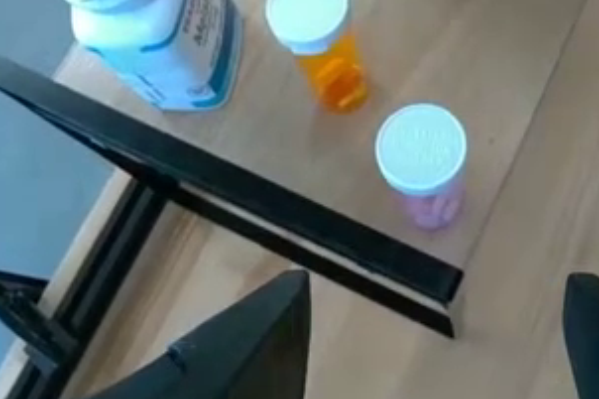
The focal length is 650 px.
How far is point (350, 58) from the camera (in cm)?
23.3
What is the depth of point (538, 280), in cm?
37.8
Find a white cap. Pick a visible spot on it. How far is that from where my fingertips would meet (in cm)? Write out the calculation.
Where the fingertips would meet: at (451, 305), depth ≈ 11.0 cm
White cap: at (419, 149), depth ≈ 18.5 cm
Forward = object depth - fingertip depth = 18.5 - 11.0 = 7.5 cm
Right of the fingertips ≈ -0.2 cm
Down from the fingertips ≈ -3.1 cm
Distance = √(forward² + right² + down²) = √(7.5² + (-0.2)² + (-3.1)²) = 8.1 cm
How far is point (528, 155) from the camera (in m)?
0.400
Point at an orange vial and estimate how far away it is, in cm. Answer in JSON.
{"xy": [310, 4], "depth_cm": 20.2}
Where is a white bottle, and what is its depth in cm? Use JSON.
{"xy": [155, 16], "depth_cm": 20.6}
